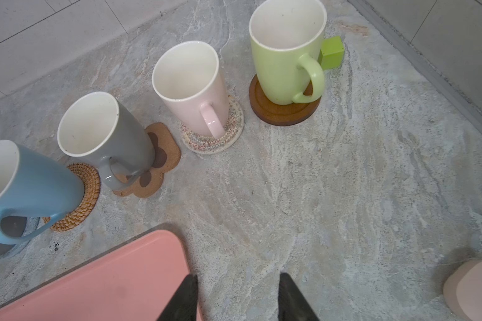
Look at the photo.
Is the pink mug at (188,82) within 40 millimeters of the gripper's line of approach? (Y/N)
N
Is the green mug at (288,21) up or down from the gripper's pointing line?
up
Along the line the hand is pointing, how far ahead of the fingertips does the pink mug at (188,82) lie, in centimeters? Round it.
24
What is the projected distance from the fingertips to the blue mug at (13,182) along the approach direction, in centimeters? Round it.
14
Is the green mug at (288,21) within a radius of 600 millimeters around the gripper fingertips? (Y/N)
Y
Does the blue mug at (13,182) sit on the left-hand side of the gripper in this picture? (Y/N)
Y
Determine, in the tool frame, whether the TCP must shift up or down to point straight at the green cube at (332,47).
up
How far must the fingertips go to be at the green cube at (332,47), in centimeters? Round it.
33
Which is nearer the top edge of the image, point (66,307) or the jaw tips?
the jaw tips
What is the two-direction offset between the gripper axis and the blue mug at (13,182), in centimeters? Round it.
25 to the left / 4 down
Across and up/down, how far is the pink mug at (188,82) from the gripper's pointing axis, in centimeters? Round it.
7 to the left / 5 up
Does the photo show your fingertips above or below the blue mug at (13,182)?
below
